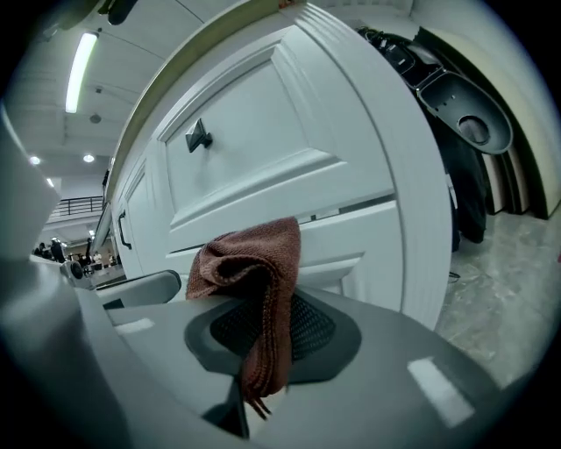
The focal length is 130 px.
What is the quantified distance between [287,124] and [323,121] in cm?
3.1

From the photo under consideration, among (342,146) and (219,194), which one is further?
(219,194)

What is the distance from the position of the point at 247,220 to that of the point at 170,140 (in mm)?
194

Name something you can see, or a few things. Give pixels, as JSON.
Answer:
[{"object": "cloth", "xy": [257, 272]}]

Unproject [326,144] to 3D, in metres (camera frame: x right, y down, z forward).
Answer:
(0.035, -0.058, 0.088)

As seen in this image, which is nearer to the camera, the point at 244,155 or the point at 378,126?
the point at 378,126

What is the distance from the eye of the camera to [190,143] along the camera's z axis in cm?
11.5

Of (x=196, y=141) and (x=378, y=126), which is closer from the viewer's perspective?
(x=378, y=126)

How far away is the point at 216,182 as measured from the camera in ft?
0.431

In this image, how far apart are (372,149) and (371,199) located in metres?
0.036

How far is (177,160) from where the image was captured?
15.1cm

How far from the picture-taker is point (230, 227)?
0.124 metres

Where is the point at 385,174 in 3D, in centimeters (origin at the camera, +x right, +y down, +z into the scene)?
(7.4, -3.3, 7.6)

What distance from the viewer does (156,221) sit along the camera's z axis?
0.183 m

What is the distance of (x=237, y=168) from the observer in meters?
0.120

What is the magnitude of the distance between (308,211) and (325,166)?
36mm

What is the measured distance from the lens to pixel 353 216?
0.284 ft

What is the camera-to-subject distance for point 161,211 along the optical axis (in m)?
0.172
